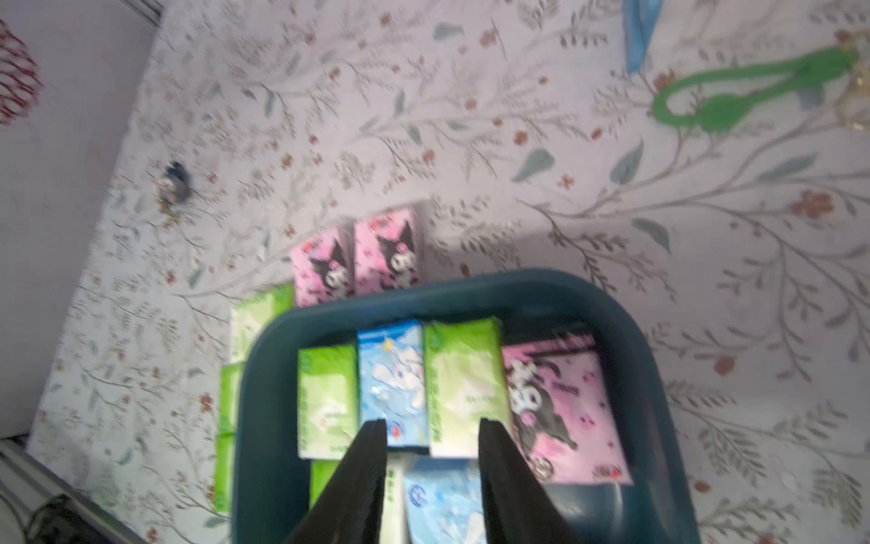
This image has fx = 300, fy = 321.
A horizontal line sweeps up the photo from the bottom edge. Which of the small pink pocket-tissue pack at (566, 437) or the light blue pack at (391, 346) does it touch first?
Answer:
the small pink pocket-tissue pack
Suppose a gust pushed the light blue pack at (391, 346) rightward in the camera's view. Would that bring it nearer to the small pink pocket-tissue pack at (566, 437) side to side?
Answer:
yes
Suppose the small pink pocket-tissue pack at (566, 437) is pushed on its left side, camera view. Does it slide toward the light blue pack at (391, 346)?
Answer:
no
